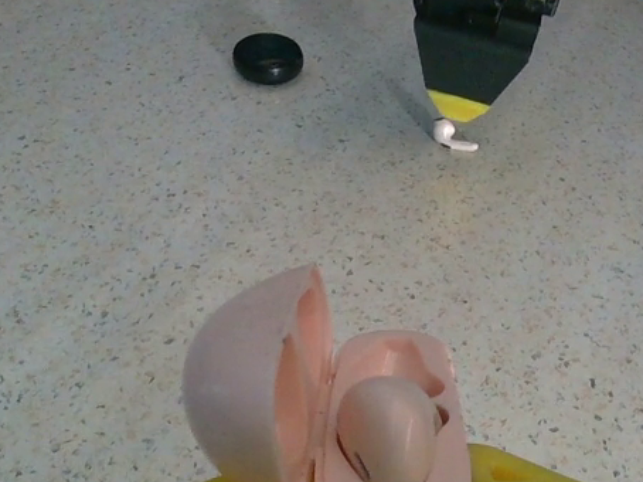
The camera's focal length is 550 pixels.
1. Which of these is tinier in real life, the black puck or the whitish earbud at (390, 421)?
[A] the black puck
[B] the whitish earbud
[B]
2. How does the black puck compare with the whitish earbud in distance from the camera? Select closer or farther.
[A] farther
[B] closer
[A]
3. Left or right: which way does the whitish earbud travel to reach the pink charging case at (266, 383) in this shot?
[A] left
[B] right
[A]
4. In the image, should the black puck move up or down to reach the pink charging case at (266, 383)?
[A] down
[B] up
[A]
